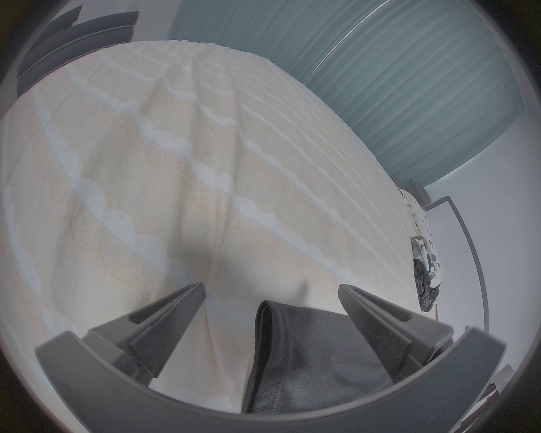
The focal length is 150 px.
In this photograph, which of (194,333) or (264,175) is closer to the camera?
(194,333)

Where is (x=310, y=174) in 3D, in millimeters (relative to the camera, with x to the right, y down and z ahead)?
(61, -63, 211)

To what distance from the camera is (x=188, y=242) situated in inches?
3.51

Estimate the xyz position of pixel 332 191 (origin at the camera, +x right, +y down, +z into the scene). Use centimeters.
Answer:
(10.3, -4.1, 22.9)

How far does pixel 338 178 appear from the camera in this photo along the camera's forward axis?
269mm

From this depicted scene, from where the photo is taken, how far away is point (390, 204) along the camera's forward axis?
51.3 cm

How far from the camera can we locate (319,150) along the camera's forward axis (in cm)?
28.0

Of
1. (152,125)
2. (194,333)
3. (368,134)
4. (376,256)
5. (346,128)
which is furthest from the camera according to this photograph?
(368,134)

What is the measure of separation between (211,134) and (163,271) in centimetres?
13.6

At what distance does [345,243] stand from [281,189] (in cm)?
12.0

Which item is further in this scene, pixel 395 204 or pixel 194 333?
pixel 395 204

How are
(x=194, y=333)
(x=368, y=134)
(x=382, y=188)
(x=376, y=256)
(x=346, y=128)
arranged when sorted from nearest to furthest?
(x=194, y=333)
(x=376, y=256)
(x=382, y=188)
(x=346, y=128)
(x=368, y=134)

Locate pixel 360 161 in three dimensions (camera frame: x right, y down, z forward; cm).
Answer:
(33.8, -20.6, 47.6)

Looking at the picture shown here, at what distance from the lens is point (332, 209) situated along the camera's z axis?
20.6 centimetres

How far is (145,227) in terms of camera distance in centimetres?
7.7

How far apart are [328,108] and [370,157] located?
0.39 m

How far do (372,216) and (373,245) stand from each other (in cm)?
9.2

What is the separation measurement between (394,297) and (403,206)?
2.851 feet

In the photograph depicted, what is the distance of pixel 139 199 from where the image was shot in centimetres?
8.0

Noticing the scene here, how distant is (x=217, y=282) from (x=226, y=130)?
0.15 metres

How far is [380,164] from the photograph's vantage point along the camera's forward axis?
126.9 centimetres

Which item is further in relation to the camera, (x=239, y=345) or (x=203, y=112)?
(x=203, y=112)

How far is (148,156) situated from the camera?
93 mm
